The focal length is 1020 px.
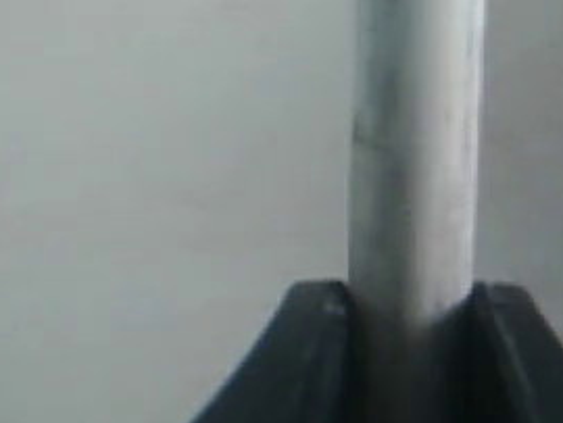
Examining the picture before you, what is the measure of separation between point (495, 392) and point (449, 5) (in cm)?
3.7

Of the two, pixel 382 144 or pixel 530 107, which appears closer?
pixel 382 144

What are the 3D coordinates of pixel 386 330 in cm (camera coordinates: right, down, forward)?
(1.1, 1.2, 10.8)

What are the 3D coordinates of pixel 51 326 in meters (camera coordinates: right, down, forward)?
(-0.059, 0.029, 0.285)

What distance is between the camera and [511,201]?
11.77 inches

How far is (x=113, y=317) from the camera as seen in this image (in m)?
0.28

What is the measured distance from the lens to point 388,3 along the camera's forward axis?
0.10 metres

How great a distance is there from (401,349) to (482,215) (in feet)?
0.64

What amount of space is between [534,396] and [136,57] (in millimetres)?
242

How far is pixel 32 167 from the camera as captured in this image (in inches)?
11.83

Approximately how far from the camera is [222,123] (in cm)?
30.6

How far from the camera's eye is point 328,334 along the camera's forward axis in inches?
4.06

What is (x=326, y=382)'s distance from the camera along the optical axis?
0.10m

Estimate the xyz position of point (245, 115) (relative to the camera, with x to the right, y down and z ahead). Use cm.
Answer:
(-1.1, -2.8, 30.7)

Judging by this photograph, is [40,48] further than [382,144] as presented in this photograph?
Yes

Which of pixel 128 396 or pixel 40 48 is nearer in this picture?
pixel 128 396

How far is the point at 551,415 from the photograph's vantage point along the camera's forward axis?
3.43 inches

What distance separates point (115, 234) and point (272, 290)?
0.05 metres

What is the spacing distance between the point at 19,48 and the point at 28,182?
43 mm

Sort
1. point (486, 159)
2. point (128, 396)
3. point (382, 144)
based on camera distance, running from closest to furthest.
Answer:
point (382, 144) → point (128, 396) → point (486, 159)

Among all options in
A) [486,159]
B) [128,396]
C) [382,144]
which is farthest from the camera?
[486,159]

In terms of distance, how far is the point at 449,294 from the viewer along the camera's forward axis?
0.11 metres
